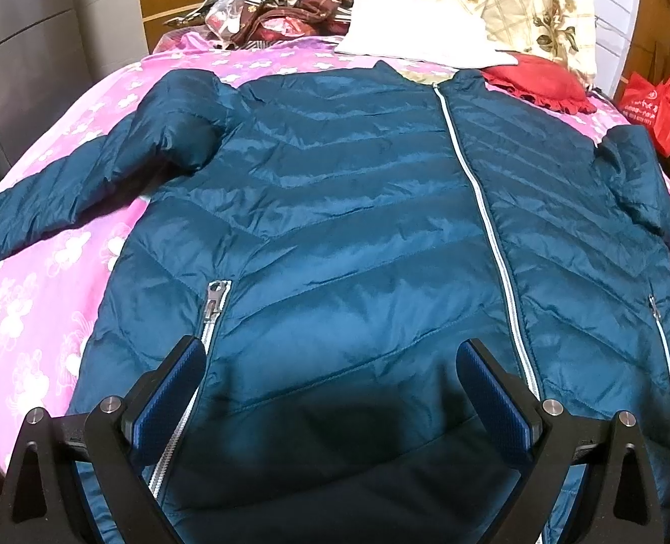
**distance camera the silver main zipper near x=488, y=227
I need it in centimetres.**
Around 21.1 cm.

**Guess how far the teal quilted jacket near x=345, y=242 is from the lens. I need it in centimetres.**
Around 18.5 cm.

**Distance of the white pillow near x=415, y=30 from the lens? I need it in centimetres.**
Around 57.1 cm.

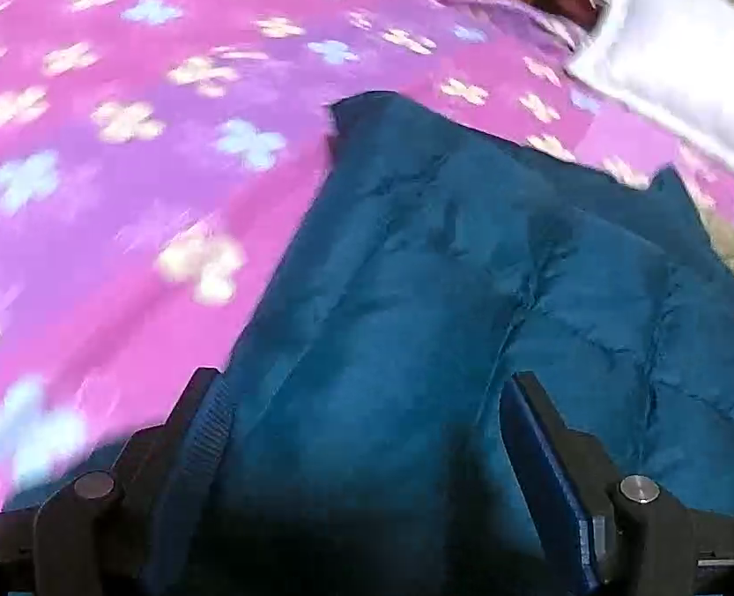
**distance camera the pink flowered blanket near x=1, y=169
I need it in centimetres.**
Around 22.7 cm.

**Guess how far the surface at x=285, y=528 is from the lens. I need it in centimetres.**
Around 12.5 cm.

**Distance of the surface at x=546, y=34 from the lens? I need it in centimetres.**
Around 57.8 cm.

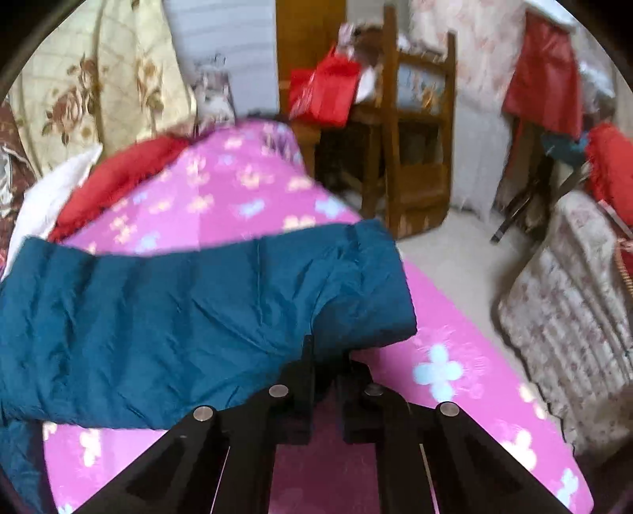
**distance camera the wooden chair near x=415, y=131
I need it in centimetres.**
Around 81.9 cm.

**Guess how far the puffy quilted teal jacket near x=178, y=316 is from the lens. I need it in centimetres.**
Around 16.0 cm.

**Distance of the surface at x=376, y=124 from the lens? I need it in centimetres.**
Around 68.6 cm.

